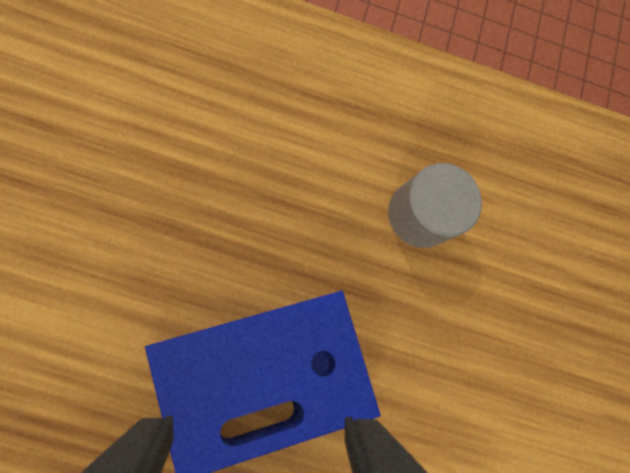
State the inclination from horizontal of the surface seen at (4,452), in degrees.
0
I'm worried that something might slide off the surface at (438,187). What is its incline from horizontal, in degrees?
0
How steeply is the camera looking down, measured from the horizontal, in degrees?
73
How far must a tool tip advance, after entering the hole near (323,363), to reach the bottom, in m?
0.011
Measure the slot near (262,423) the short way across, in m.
0.010
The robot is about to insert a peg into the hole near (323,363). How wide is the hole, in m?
0.010
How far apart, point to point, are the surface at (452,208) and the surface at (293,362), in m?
0.096
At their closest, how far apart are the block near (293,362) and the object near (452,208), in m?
0.044
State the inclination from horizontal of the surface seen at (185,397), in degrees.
0
